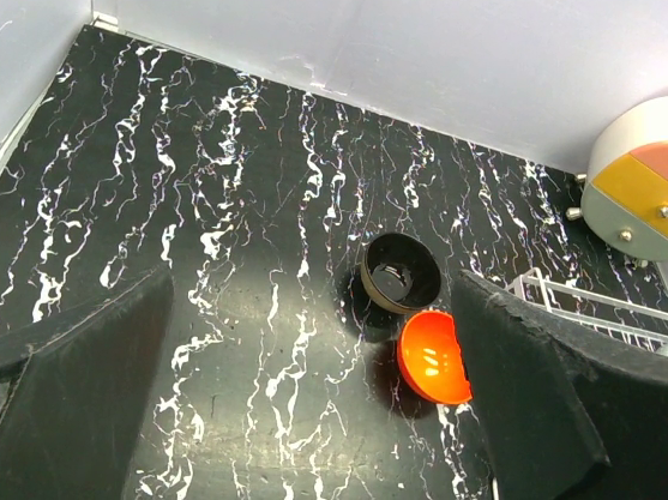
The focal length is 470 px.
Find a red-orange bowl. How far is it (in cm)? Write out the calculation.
Position in the image: (427, 347)
Opposite edges: (418, 313), (441, 403)
Span in the image = √((441 - 418)² + (403 - 313)²) = 93 px
Real span ≈ 10.7 cm
Distance from the camera = focal length · real span / span in the image = 470 · 10.7 / 93 = 54.1 cm
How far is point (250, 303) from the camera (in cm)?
57.0
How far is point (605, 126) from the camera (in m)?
0.885
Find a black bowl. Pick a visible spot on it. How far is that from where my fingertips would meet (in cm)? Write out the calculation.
Where the fingertips would meet: pixel (310, 275), depth ≈ 14.9 cm
Black bowl: pixel (401, 275), depth ≈ 65.2 cm
Ahead = object depth - fingertip depth = 65.2 - 14.9 = 50.3 cm
Right of the fingertips ≈ 11.9 cm
Down from the fingertips ≈ 6.3 cm
Total distance = √(ahead² + right² + down²) = √(50.3² + 11.9² + 6.3²) = 52.1 cm
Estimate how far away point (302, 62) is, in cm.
80.5
